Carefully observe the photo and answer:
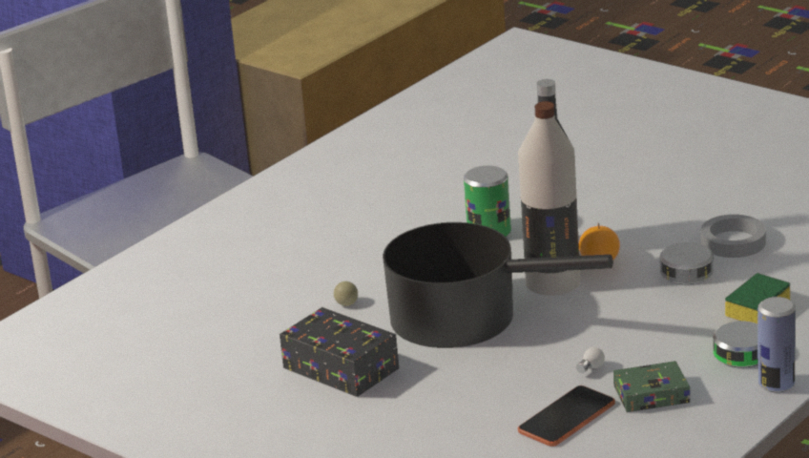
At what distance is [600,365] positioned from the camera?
11.011 feet

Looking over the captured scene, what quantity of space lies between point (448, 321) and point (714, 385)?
1.363 feet

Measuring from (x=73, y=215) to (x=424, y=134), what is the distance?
74.0 cm

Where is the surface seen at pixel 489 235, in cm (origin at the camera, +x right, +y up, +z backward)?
(13.4, -1.0, -354.4)

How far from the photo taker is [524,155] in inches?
137.00

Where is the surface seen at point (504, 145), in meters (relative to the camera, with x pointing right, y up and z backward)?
(0.180, 0.151, -4.062)

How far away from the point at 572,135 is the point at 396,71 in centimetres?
106.7

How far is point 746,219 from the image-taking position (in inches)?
145.40

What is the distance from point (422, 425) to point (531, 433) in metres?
0.166

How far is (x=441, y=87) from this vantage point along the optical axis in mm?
4306

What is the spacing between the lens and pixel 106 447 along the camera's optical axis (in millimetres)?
3275

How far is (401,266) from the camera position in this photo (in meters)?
3.560

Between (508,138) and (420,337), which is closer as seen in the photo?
(420,337)

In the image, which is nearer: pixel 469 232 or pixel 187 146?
pixel 469 232

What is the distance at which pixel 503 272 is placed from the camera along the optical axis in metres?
3.437

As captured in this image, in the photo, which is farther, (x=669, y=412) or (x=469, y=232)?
(x=469, y=232)

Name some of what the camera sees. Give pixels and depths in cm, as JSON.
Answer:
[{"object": "ball", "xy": [345, 293], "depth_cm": 356.4}, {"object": "can", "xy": [736, 343], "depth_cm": 333.1}]

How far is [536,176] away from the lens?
11.402ft
